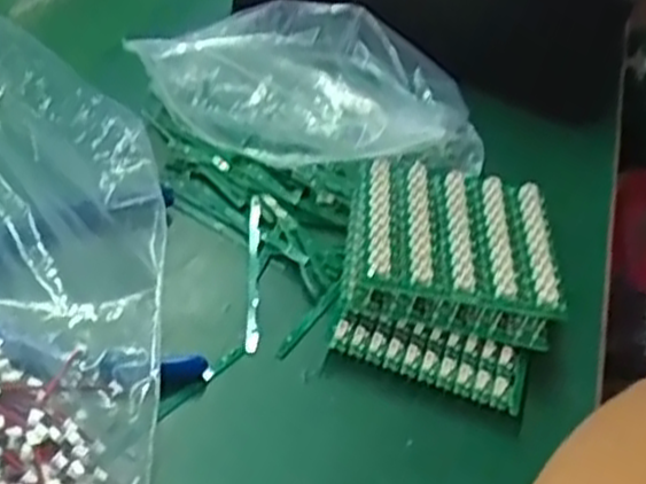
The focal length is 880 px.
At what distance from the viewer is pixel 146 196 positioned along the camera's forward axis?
0.383 meters

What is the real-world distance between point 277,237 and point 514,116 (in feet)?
0.809

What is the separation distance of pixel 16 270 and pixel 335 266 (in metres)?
0.143

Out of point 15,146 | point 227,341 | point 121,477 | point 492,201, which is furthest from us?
point 492,201

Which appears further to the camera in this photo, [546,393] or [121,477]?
[546,393]

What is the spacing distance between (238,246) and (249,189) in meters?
0.034

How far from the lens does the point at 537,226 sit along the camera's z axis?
0.403 m

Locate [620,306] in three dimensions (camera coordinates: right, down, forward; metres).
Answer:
(0.314, 0.068, 0.938)

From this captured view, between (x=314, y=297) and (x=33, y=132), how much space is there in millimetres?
139

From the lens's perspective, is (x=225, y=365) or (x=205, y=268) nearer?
(x=225, y=365)

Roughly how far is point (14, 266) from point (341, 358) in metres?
0.137

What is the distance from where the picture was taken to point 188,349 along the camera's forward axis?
358 mm

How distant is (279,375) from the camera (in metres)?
0.363

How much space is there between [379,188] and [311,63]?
4.28 inches

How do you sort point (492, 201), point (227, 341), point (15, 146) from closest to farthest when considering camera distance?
point (15, 146) < point (227, 341) < point (492, 201)

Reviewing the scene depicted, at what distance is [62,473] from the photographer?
0.277 metres

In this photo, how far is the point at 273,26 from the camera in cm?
45.5

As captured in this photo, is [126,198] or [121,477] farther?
[126,198]

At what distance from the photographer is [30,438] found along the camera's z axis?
0.893 feet

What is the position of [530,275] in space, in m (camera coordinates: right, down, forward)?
(0.090, 0.015, 0.383)

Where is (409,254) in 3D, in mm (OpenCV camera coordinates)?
(37, 5, 380)

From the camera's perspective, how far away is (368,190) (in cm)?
40.3

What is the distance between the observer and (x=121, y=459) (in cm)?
30.0
